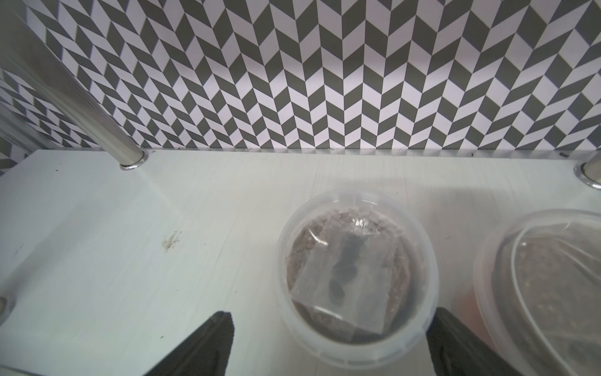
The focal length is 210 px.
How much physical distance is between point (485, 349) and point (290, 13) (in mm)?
272

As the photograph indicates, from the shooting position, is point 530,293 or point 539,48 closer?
point 530,293

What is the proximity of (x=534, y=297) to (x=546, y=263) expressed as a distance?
0.02m

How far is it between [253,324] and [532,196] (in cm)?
24.1

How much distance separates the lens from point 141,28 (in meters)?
0.24

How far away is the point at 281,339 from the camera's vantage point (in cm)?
12.5

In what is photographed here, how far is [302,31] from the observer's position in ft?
0.72

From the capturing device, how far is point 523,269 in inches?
3.26

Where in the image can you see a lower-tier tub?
[355,269]

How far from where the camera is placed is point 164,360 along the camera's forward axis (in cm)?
6.5

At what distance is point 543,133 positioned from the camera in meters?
0.26

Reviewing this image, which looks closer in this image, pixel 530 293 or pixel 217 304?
pixel 530 293

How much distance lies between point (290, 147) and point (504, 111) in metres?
0.28

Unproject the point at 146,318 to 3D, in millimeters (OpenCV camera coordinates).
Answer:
(-117, 78, 144)

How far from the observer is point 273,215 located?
18.8cm

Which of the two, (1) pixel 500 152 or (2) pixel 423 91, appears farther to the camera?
(1) pixel 500 152

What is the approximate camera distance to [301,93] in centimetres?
26.9

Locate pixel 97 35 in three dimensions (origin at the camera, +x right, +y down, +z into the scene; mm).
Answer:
(-263, -180, 252)
